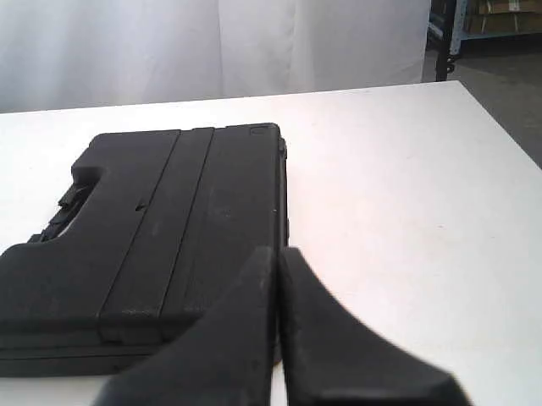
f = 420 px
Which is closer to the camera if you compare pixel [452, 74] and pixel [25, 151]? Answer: pixel [25, 151]
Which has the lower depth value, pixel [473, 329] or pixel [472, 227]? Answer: pixel [473, 329]
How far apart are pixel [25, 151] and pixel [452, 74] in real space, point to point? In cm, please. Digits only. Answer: 247.6
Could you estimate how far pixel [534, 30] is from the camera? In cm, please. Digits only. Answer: 258.3
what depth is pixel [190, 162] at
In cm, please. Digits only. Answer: 39.6
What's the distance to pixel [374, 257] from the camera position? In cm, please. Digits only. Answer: 36.7
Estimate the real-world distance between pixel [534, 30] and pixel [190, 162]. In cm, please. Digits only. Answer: 292.4
